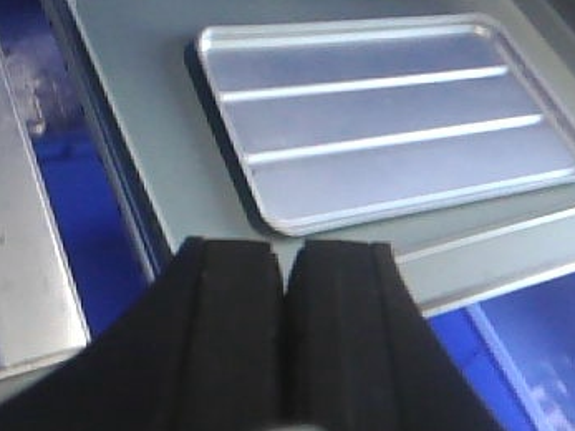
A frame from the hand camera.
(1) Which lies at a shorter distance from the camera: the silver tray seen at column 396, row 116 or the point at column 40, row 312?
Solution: the point at column 40, row 312
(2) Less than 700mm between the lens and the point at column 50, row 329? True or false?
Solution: true
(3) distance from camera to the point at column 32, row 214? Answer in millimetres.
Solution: around 357mm
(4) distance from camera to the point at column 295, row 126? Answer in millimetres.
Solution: around 443mm
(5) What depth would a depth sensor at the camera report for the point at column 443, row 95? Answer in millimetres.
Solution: around 504mm
